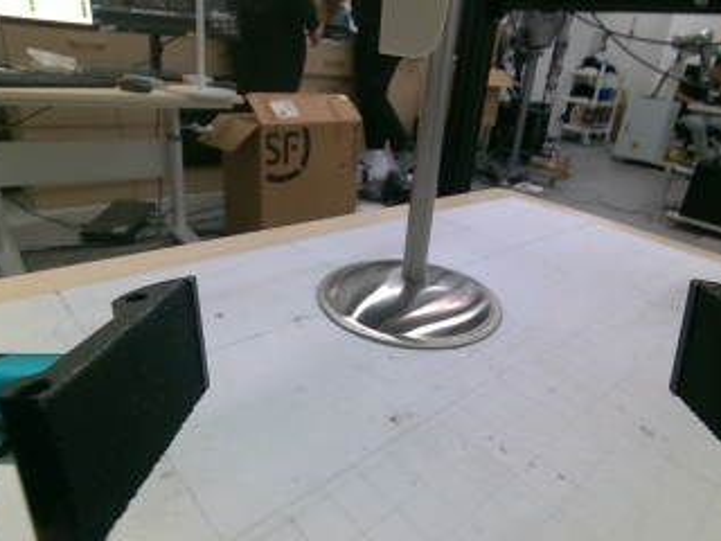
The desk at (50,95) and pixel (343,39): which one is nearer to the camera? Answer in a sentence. Between the desk at (50,95) and pixel (343,39), the one more in the foreground is the desk at (50,95).
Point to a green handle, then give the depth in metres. I don't see any green handle in this image.
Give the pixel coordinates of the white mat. (544,373)
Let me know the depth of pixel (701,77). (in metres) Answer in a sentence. In this image, the depth of pixel (701,77) is roughly 4.24 m.
